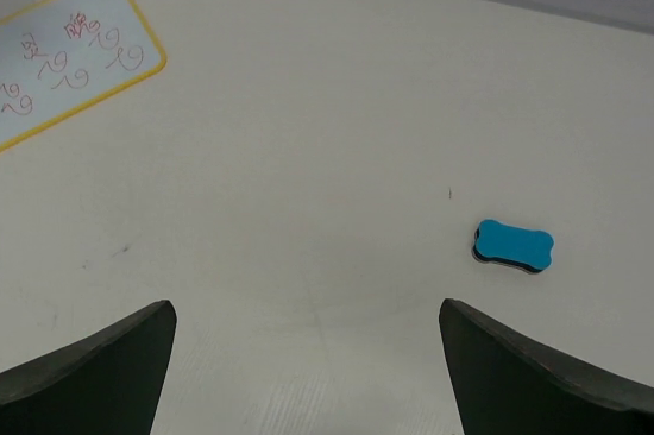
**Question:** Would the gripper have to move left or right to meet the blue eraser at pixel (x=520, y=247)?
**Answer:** Right.

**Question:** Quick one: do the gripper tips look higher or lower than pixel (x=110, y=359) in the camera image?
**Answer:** Higher.

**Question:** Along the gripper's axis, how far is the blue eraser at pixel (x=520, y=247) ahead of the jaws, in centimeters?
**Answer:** 21.1 centimeters.

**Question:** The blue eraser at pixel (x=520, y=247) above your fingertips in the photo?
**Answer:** Yes.

